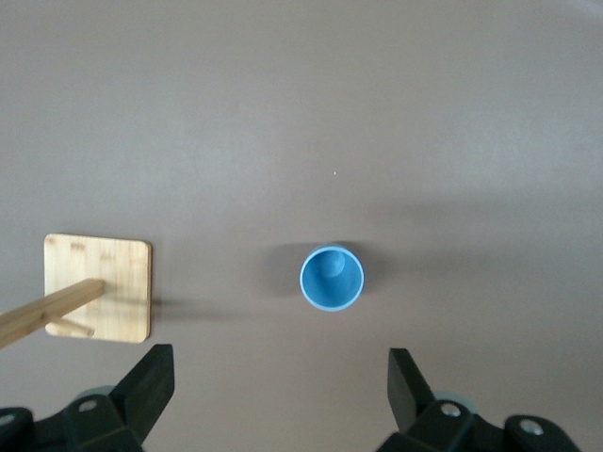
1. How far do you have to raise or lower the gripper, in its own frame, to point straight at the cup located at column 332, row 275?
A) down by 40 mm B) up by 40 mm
A)
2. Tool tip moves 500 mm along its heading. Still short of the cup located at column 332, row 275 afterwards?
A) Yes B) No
B)
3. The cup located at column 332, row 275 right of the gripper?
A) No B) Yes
B)
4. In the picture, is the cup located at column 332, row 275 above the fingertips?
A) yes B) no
A)
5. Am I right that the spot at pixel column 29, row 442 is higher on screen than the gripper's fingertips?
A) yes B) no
B)
